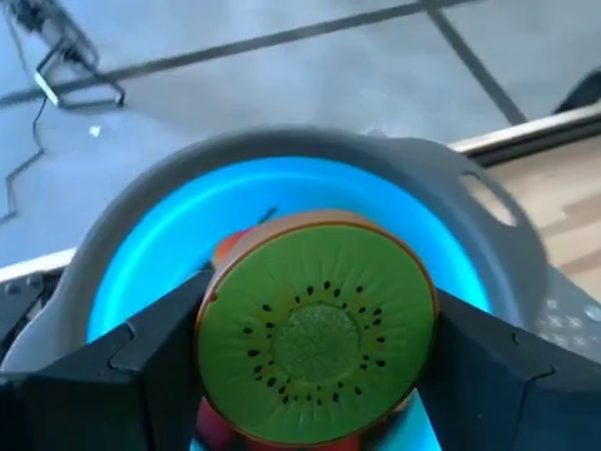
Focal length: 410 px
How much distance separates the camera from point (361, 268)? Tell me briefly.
Point (361, 268) lies at roughly 78 mm from the camera.

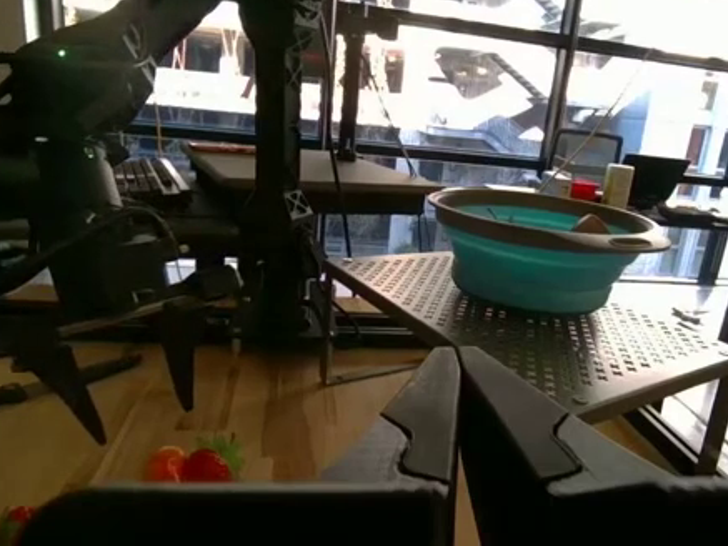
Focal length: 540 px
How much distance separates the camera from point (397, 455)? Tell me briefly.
Point (397, 455) lies at roughly 63 mm from the camera.

